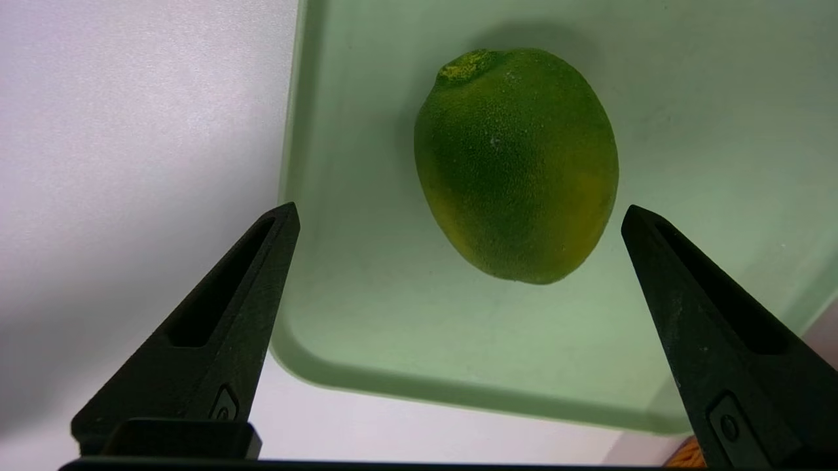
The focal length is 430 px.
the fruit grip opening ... 6.2 centimeters.
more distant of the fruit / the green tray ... The green tray.
